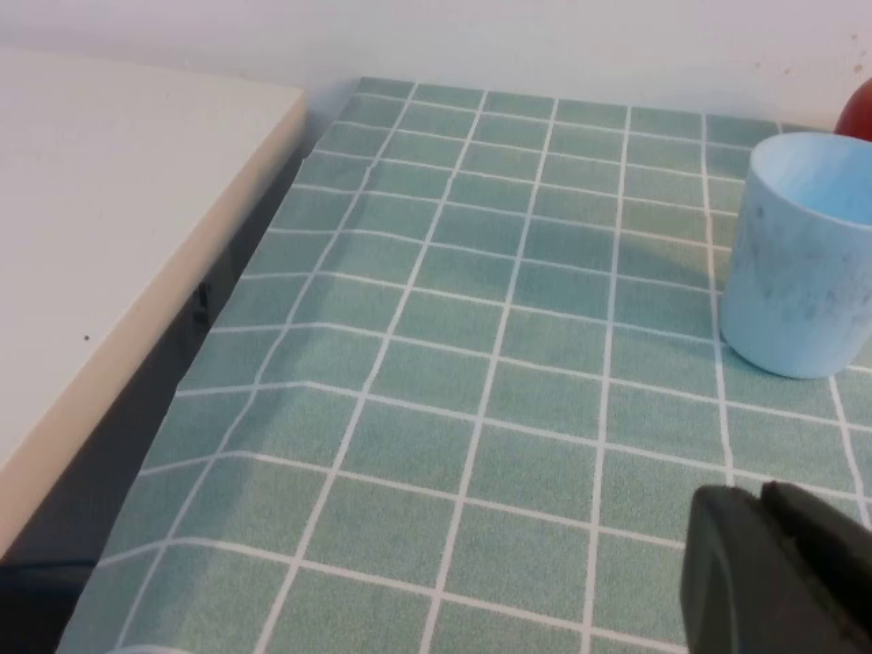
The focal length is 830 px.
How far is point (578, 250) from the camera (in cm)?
45.9
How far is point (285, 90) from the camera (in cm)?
60.6
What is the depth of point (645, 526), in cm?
31.0
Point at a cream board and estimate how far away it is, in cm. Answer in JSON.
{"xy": [96, 232], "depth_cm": 44.4}
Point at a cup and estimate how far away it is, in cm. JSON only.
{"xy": [803, 254], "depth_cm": 33.2}
